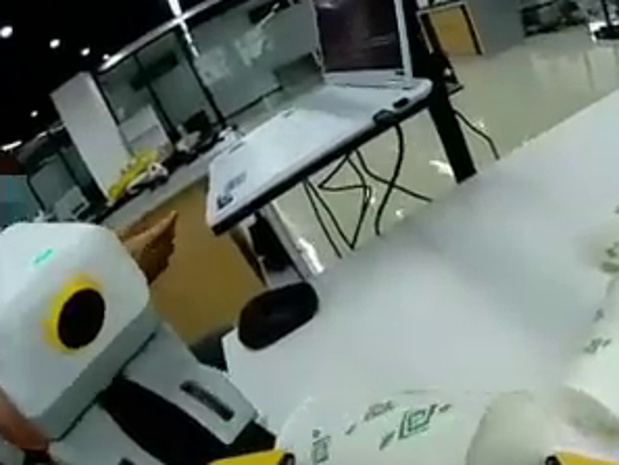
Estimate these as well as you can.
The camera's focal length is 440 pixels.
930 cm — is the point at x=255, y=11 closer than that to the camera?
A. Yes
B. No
A

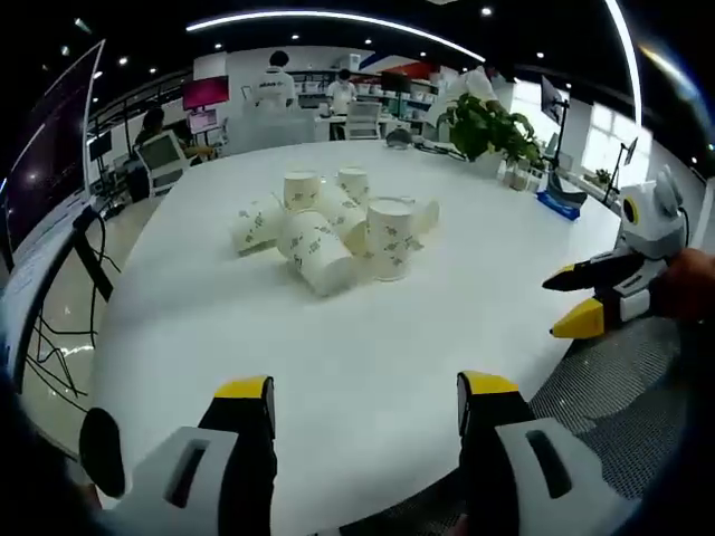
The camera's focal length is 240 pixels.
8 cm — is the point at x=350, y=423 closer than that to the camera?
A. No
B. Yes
A

